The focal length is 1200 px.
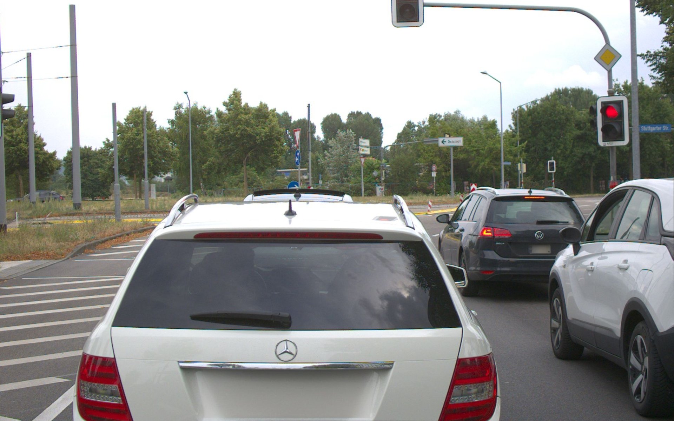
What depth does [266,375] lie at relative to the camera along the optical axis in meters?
4.27

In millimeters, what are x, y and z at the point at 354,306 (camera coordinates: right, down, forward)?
(80, 416, 5004)

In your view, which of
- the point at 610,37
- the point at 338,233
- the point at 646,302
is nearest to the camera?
the point at 338,233

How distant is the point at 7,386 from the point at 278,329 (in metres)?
5.34

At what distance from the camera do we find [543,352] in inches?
432

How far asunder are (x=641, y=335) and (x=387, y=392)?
424cm

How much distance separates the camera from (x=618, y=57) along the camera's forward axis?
23995 mm

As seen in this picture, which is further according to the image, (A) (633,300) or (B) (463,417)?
(A) (633,300)

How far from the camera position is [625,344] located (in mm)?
8424

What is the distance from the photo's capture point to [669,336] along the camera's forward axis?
735cm

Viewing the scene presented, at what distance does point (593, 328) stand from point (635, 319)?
124 cm

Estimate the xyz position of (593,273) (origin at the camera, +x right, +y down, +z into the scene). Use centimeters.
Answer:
(204, 53, 950)

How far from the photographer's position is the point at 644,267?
810 centimetres

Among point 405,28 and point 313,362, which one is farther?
point 405,28

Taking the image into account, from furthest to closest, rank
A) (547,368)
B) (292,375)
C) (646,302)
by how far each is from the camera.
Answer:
(547,368), (646,302), (292,375)

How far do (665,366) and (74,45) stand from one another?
148 feet

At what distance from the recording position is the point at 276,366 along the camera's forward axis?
168 inches

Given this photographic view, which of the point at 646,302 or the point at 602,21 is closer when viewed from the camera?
the point at 646,302

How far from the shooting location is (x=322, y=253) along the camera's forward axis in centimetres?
456

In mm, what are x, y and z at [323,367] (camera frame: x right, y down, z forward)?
(-41, 568, 4264)

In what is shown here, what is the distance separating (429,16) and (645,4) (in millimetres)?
8638

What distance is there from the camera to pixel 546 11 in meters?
24.1

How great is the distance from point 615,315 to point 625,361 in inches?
14.9
